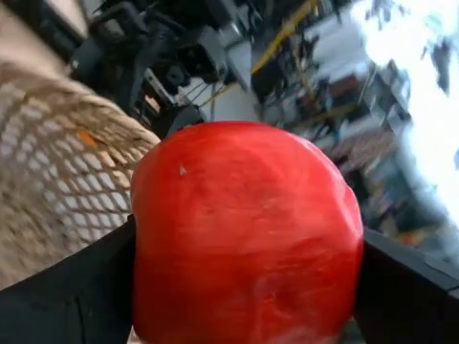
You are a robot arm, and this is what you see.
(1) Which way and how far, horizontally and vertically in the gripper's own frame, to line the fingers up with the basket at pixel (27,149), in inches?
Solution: left: 8.8 in, down: 1.6 in
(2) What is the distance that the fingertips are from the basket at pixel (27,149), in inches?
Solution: approx 13.0 in
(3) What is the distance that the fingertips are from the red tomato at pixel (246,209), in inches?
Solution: approx 1.5 in
